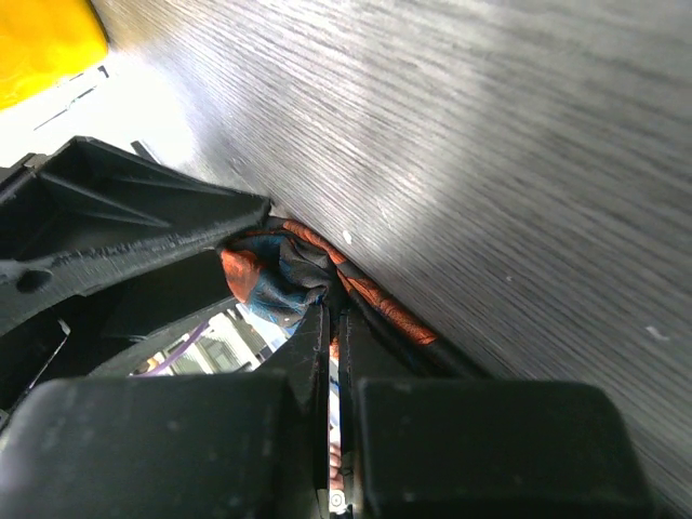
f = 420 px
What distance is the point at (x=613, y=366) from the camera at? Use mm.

64 mm.

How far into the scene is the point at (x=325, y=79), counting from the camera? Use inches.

3.2 in.

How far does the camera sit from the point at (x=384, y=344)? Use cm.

9.9 cm.

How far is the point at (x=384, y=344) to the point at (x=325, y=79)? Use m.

0.059 m.

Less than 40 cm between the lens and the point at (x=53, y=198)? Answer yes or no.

Yes.

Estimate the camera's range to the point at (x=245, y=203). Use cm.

16.4 cm.

